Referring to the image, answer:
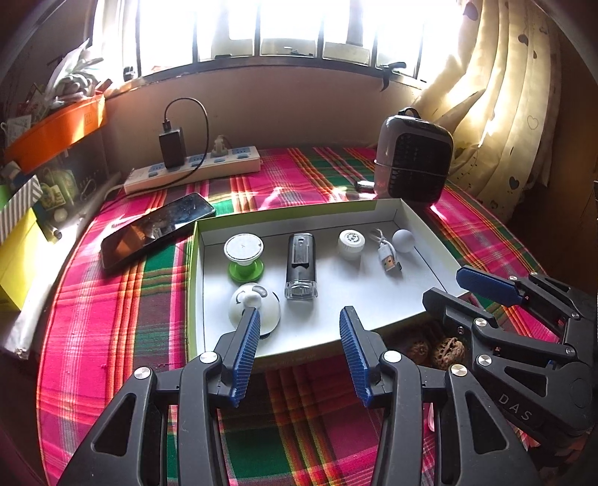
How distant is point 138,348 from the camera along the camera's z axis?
0.484ft

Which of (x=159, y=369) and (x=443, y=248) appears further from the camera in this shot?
(x=443, y=248)

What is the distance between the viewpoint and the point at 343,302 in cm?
19.6

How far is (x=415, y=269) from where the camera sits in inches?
8.91

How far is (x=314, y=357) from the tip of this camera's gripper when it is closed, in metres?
0.040

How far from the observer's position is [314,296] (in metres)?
0.191

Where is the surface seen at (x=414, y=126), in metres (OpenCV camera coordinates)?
(0.149, -0.164, 0.238)

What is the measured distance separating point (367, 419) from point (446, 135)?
341mm

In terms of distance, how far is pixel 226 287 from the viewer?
0.199 meters

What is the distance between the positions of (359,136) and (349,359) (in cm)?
56.5

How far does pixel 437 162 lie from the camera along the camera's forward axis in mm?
263

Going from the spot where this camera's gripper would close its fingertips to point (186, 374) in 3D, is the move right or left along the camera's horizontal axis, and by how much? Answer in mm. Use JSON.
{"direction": "left", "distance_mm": 39}

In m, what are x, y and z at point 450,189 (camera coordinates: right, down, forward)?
(0.324, -0.138, 0.405)

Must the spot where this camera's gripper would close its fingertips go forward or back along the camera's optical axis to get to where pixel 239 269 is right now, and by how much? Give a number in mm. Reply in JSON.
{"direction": "forward", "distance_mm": 70}

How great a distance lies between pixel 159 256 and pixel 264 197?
0.160 meters

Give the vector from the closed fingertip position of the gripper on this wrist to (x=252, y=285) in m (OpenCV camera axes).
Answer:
(-0.036, -0.010, 0.048)

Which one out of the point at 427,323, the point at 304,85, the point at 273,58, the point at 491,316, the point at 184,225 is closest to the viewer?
the point at 491,316

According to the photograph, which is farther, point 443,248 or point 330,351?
point 443,248

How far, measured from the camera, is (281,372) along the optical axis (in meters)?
0.150

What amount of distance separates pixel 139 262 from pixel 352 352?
239 mm

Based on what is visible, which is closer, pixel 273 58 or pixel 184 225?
pixel 184 225

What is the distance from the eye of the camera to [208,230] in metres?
0.222

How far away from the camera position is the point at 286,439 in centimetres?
11.5

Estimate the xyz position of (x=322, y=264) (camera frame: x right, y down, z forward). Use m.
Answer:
(0.022, 0.010, 0.226)

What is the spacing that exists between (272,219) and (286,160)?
9.38 inches

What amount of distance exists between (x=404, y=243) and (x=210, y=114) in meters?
0.466

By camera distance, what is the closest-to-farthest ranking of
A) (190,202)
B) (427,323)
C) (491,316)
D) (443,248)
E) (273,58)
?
(491,316), (427,323), (443,248), (190,202), (273,58)
